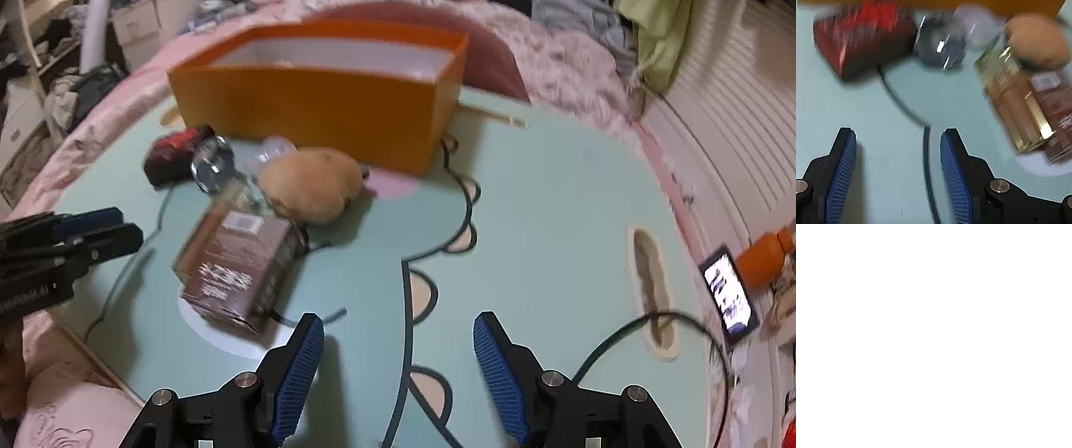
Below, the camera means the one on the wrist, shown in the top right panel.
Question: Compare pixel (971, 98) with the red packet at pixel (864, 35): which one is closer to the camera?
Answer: The nearer one is the red packet at pixel (864, 35).

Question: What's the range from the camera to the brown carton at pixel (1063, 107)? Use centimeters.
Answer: Close to 15.3 cm.

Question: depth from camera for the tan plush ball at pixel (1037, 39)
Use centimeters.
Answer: 16.9 cm from the camera.

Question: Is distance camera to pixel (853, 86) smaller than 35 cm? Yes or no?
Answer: Yes

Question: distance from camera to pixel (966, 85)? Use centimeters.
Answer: About 17.0 cm from the camera.

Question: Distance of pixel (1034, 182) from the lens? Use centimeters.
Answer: It's 14.5 cm away.

